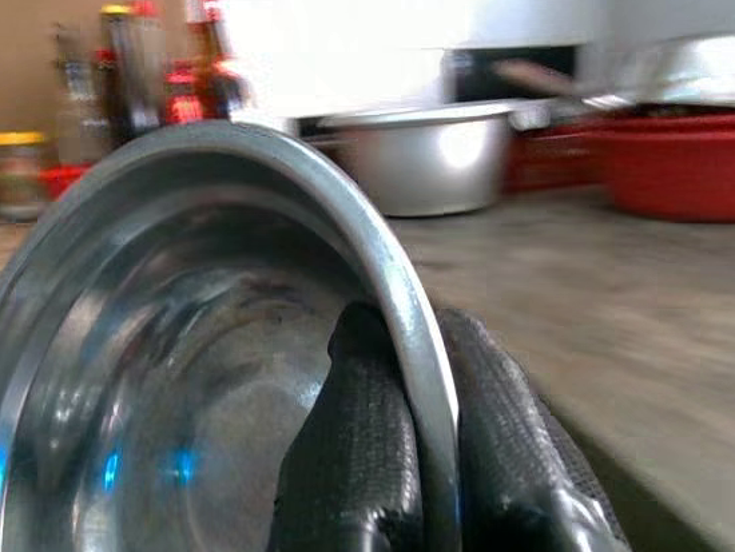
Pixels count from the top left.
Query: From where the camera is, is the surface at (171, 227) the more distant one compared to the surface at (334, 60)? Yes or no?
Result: no
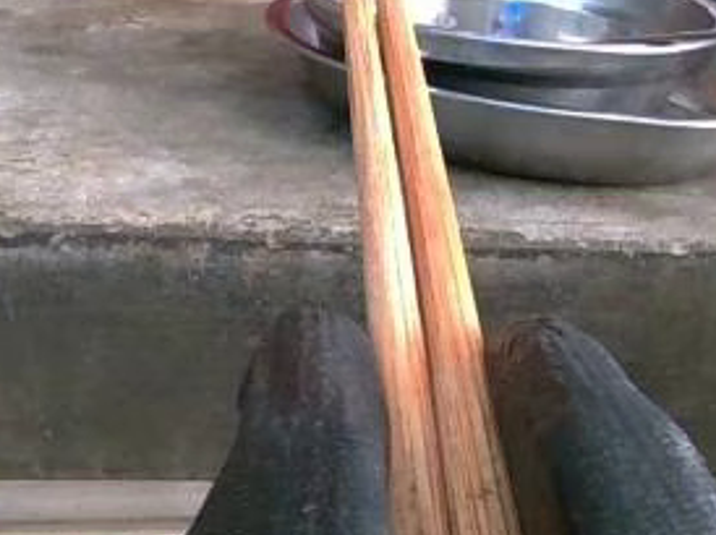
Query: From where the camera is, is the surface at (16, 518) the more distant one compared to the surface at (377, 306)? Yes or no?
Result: yes
